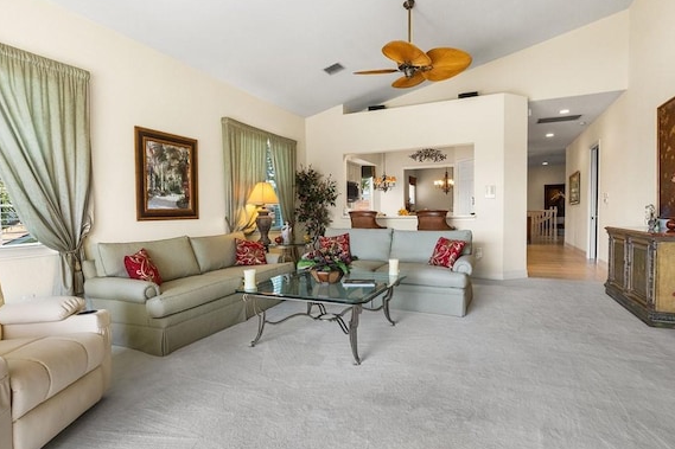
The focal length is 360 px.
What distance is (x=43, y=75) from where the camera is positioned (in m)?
3.05

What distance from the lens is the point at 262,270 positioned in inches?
161

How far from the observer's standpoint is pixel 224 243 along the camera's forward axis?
175 inches

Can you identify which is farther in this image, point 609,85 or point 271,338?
point 609,85

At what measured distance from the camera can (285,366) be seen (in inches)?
103

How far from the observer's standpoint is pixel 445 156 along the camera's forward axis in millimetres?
9876

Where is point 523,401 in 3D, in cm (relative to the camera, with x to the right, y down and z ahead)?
(109, 103, 210)

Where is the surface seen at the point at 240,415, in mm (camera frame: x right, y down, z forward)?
(-538, 1059, 2013)

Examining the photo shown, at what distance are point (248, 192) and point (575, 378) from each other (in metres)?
4.51

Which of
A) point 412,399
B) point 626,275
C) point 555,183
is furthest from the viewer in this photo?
point 555,183

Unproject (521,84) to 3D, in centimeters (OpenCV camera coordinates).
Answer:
(311, -236, 608)

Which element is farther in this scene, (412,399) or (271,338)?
(271,338)

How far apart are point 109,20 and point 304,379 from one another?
3723 millimetres

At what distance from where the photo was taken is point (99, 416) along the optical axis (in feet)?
6.65

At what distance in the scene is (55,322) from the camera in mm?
2084

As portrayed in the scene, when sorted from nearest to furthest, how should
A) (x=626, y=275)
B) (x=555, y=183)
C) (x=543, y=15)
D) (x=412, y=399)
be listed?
(x=412, y=399), (x=626, y=275), (x=543, y=15), (x=555, y=183)

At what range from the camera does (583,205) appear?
8136 mm

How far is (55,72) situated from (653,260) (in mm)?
5621

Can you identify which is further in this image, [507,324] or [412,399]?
[507,324]

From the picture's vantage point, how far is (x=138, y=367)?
8.72 feet

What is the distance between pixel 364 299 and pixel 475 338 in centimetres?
117

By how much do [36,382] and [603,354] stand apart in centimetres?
355

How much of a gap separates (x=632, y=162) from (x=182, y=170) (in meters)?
6.30
